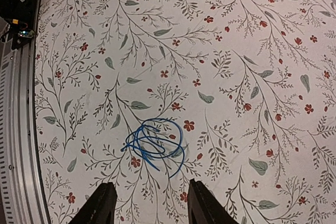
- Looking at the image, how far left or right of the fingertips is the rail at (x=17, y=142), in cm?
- left by 27.1 centimeters
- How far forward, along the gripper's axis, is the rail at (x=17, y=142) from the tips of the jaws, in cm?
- ~20.6 centimeters
